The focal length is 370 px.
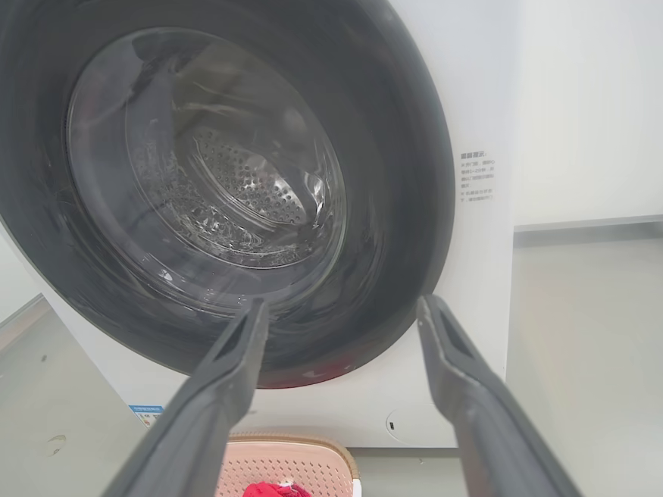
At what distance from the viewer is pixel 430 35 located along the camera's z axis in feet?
0.84

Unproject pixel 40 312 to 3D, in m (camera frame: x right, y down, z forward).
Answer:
(-0.912, 0.200, 1.150)

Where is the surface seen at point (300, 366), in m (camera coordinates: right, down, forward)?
(-0.037, 0.138, 0.427)

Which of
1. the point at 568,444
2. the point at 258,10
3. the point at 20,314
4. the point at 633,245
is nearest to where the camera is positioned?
the point at 258,10

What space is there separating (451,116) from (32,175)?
1.215 ft

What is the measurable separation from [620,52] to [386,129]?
666mm

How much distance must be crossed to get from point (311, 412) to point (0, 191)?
433mm

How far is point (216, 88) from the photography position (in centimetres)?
36.2

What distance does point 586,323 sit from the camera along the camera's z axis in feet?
2.15

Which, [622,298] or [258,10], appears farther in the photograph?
[622,298]

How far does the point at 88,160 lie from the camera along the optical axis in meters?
0.37

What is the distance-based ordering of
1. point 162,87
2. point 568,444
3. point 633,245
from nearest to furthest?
point 162,87
point 568,444
point 633,245

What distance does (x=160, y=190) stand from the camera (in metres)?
0.44

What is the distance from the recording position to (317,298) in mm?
398

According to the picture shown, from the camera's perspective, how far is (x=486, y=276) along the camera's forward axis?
0.35 metres

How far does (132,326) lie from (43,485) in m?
0.48

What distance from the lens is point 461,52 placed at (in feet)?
0.85

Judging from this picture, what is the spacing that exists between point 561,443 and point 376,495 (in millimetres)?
272

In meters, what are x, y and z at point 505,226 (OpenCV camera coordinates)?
(0.149, -0.018, 0.320)

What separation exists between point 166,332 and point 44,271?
14.0 cm

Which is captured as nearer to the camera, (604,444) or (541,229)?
(604,444)

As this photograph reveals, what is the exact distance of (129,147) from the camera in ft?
1.30

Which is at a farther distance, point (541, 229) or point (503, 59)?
point (541, 229)
